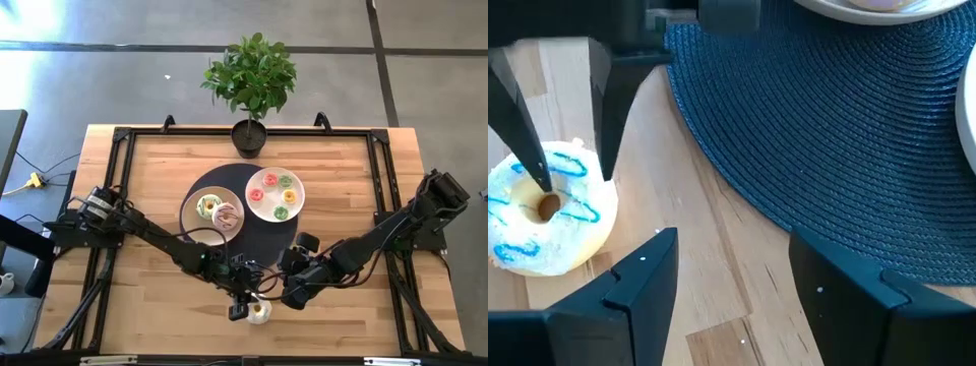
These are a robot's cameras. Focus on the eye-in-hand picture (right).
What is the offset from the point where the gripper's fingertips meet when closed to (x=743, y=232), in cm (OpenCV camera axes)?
(0.5, 1.3, 10.7)

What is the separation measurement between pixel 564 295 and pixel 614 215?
0.199 feet

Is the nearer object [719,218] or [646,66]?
[646,66]

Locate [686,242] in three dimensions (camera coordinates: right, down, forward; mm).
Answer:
(-30, 39, 213)

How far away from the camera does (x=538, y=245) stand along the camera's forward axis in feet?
0.59

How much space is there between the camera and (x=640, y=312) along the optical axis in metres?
0.07

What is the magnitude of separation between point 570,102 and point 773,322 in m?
0.21

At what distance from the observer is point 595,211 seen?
0.617 ft

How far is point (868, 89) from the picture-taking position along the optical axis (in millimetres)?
244

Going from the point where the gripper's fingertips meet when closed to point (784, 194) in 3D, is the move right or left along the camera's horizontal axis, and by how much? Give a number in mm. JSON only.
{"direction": "right", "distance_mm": 32}

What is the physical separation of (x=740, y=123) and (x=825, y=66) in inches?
3.02

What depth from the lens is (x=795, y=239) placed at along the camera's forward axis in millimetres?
102

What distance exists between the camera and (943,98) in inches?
9.62

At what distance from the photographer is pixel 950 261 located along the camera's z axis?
0.704ft

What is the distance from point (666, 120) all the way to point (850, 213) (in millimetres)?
140

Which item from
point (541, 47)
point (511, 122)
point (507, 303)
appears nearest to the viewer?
point (511, 122)

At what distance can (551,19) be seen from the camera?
78mm

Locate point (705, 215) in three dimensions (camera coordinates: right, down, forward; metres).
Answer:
(-0.018, 0.021, 0.218)

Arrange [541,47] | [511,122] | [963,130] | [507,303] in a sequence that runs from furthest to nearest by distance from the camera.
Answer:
[541,47]
[963,130]
[507,303]
[511,122]

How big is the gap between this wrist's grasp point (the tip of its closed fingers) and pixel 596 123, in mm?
105

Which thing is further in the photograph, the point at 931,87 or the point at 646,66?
the point at 931,87

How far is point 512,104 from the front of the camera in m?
0.13

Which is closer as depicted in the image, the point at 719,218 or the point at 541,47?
the point at 719,218

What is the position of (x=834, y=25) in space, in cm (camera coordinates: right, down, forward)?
(7.8, -11.9, 25.6)

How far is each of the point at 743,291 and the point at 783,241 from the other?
41 mm

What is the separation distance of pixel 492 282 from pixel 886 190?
264 millimetres

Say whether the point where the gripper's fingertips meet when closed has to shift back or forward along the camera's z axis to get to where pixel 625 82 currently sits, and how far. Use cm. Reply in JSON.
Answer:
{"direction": "forward", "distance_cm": 3.2}
